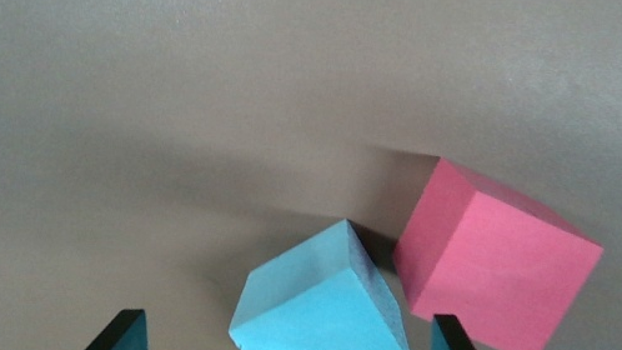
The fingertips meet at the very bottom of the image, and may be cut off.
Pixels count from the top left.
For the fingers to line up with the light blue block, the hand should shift 1.0 cm right.
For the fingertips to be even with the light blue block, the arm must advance 4.1 cm.
